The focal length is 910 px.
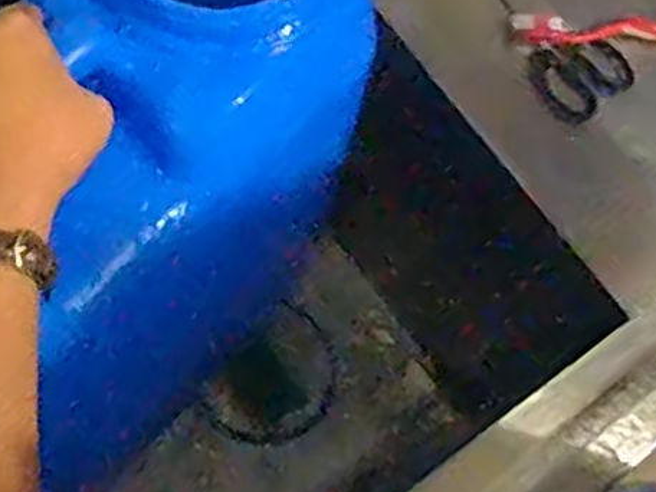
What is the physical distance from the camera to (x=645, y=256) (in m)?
0.583

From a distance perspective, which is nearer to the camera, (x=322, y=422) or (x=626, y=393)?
(x=322, y=422)

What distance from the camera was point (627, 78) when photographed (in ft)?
2.013

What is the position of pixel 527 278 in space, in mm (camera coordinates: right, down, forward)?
(113, 17, 559)

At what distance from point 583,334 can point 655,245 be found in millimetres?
76

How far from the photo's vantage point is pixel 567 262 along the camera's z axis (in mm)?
572

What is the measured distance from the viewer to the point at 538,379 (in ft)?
1.807

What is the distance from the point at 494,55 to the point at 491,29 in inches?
0.68

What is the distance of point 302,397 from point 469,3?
0.286 metres

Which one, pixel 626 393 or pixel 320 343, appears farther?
pixel 626 393

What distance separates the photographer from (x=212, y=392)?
0.457 m

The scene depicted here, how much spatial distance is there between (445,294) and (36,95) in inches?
10.74

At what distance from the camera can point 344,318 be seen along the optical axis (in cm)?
51.4

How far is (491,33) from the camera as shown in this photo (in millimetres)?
609

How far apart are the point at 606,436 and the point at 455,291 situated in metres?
0.110

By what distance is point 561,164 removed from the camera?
59.5cm

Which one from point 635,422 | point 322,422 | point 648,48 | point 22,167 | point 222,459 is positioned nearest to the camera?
point 22,167

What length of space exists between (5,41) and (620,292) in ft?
1.276

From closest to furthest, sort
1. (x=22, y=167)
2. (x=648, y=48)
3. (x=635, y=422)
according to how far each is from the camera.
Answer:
1. (x=22, y=167)
2. (x=635, y=422)
3. (x=648, y=48)

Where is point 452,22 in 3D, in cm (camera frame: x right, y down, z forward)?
(8.1, -14.9, 61.0)

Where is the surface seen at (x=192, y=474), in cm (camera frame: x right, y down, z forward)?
(-6.4, 10.4, 43.4)

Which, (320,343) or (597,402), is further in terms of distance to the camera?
(597,402)

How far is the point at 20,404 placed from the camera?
0.318 metres
